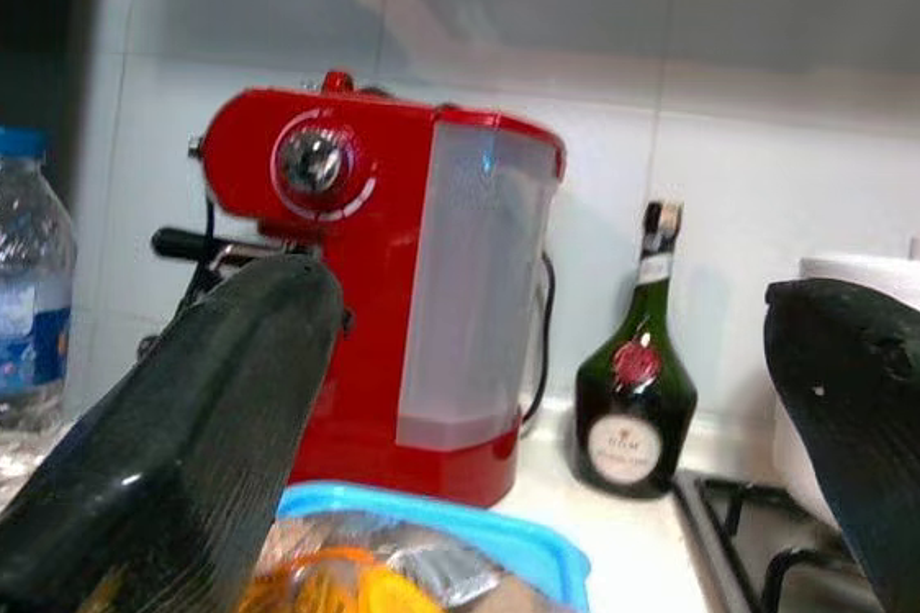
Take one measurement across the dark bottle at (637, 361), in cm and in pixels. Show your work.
Actual size ≈ 22.3 cm
Opposite edges: (631, 495), (645, 213)
Apparent size = √((645 - 631)² + (495 - 213)²) = 282 px
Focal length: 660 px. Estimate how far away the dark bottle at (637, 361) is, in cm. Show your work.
Depth = focal length · actual size / apparent size = 660 · 22.3 / 282 = 52.2 cm
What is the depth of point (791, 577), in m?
0.370
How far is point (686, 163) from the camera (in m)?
0.612
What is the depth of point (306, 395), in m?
0.088
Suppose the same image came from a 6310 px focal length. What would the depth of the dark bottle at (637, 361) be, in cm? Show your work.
Depth = focal length · actual size / apparent size = 6310 · 22.3 / 282 = 499.0 cm
